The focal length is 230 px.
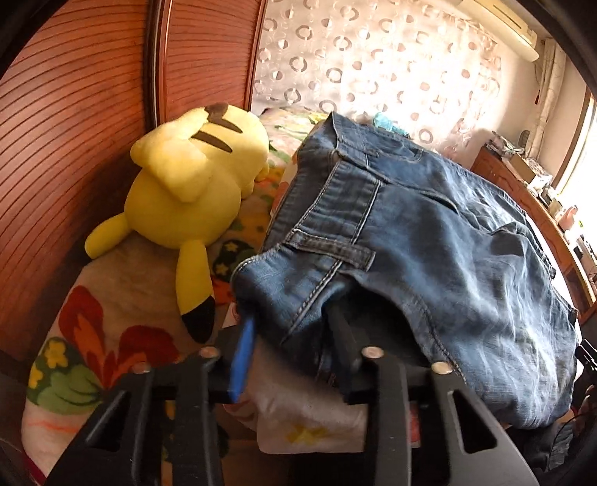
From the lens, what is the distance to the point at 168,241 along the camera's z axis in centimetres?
34.3

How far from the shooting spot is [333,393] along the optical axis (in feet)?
0.322

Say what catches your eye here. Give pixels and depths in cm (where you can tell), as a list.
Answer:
- red-brown slatted wardrobe [69, 130]
- yellow plush toy [191, 187]: 30.8 cm

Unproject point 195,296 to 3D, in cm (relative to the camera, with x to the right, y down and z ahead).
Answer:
(-15.5, 7.9, 32.5)

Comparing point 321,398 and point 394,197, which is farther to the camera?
point 394,197

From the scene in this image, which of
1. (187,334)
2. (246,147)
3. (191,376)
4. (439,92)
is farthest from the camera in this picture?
(439,92)

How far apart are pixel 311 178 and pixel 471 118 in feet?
7.453

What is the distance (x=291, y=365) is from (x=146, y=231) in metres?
0.347

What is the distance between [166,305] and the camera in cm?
31.5

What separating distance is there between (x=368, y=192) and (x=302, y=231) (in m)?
0.066

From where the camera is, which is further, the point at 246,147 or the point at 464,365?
the point at 246,147

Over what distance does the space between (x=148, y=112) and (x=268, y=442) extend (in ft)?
2.313

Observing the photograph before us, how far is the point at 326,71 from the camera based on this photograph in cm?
156.9

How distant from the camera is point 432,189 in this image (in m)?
0.272

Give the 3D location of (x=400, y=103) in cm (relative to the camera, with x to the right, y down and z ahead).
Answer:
(88.7, -120.8, 163.6)

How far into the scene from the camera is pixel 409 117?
169.1 cm

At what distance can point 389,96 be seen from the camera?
1.621m

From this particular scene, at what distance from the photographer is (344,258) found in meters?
0.130
